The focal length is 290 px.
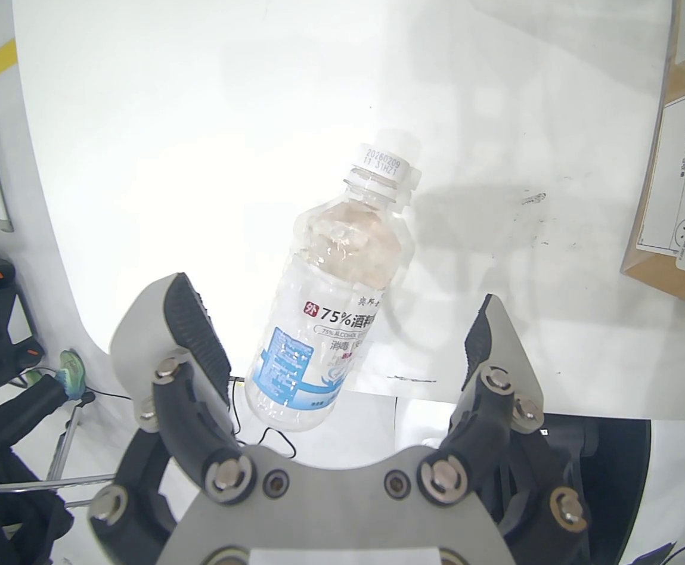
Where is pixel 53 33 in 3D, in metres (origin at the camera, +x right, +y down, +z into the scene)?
(-0.252, -0.218, 0.212)

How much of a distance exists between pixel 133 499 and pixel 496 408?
0.094 m

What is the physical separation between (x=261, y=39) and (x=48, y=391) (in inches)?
71.08

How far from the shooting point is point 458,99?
0.171m

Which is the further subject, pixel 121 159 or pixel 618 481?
pixel 618 481

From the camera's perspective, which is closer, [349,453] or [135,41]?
[135,41]

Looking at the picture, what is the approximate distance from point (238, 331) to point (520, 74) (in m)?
0.272

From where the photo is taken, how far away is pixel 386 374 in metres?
0.227

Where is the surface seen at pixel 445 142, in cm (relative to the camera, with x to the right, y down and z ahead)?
(6.6, -8.9, 18.0)

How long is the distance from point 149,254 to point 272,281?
12.3 centimetres

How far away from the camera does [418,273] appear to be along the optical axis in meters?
0.206

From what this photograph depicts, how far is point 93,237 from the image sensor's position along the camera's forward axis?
26.3 centimetres

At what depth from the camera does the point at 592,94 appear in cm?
15.6

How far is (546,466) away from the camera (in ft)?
0.229

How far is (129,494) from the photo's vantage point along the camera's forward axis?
63 millimetres

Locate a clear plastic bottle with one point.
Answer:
[350,245]

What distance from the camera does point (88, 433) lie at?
1.447m

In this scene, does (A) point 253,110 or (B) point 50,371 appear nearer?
(A) point 253,110
